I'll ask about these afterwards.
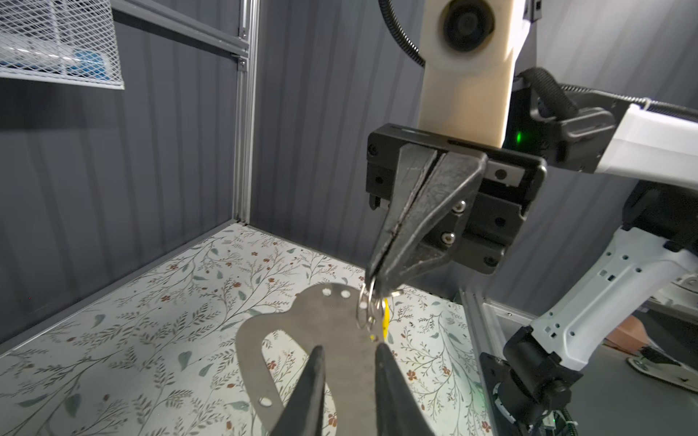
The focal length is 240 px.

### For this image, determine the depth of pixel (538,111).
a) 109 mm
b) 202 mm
b

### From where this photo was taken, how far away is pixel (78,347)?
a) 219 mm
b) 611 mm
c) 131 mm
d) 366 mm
d

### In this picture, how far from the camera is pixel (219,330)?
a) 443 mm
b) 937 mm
a

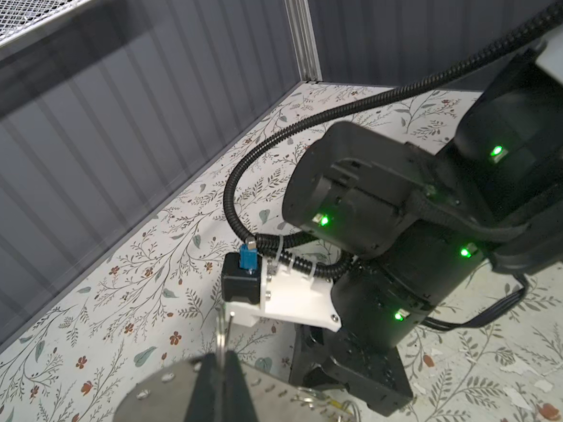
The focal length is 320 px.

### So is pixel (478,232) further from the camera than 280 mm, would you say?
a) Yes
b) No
b

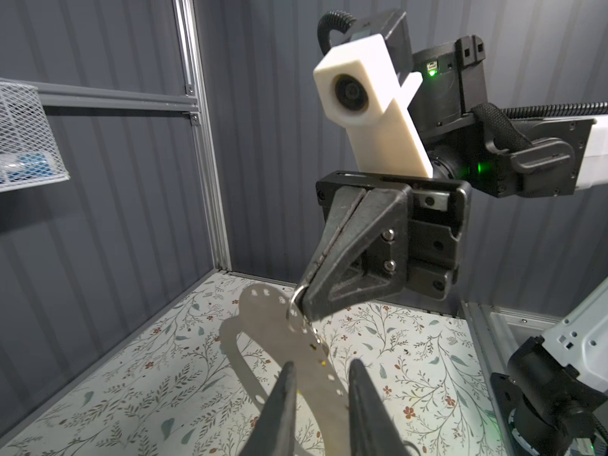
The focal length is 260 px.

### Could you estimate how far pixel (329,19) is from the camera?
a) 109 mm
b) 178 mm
b

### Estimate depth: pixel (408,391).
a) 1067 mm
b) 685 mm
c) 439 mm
c

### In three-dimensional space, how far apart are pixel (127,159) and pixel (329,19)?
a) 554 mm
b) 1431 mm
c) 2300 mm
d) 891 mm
a

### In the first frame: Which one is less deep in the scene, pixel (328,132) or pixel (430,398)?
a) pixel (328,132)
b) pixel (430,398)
b

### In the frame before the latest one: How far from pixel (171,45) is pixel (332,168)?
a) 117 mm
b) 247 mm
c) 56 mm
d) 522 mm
d

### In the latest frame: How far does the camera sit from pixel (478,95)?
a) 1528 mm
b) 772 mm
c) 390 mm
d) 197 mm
d

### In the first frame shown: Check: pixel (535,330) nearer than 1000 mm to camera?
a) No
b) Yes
b

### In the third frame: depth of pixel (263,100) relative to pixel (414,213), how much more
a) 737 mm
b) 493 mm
b

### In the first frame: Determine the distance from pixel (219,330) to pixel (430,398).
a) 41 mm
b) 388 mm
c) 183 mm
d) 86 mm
b

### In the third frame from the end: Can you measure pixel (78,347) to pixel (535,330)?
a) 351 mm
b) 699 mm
b

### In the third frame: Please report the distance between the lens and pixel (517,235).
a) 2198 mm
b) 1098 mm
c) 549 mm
c

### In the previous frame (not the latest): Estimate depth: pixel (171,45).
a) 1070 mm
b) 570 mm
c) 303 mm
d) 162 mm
b

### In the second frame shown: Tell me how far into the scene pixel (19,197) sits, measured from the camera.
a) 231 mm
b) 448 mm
b

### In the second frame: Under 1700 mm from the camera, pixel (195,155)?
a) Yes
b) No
a

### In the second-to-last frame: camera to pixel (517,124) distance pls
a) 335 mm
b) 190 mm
b

